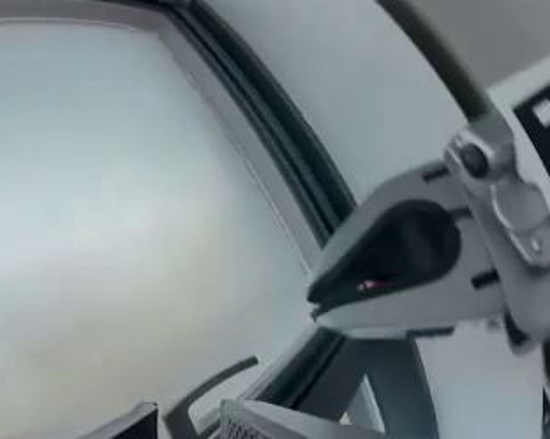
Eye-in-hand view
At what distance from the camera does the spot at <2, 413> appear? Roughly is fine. 10 centimeters
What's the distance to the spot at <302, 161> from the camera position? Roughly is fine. 52 centimeters
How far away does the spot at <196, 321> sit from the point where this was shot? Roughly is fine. 29 centimeters
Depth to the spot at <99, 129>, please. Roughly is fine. 32 centimeters
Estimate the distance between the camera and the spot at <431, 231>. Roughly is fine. 17 centimeters
